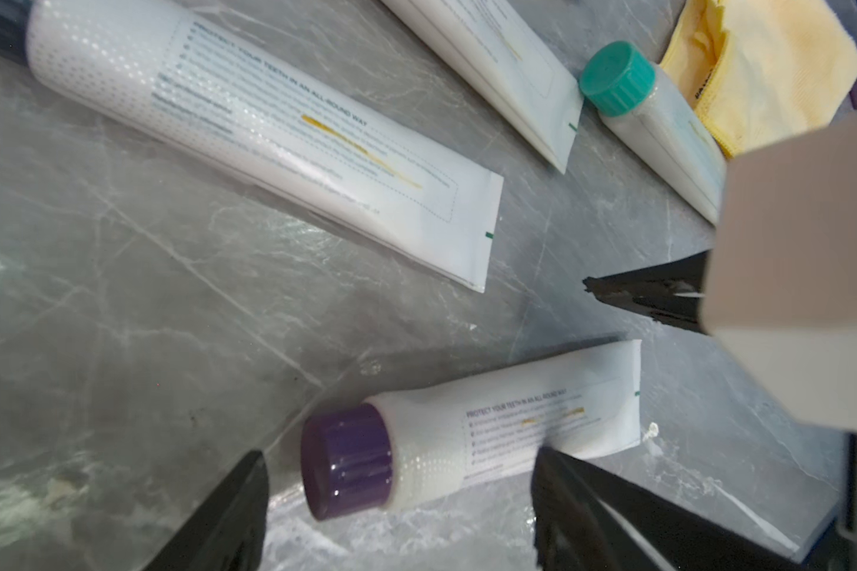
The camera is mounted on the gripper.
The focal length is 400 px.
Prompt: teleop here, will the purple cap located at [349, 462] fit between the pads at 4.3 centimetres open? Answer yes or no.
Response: Yes

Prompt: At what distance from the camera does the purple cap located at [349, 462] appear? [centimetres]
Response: That's 11.4 centimetres.

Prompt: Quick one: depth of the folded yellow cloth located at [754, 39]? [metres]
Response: Its depth is about 0.275 metres.

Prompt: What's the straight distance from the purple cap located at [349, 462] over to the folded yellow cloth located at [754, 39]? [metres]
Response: Estimated: 0.363 metres.

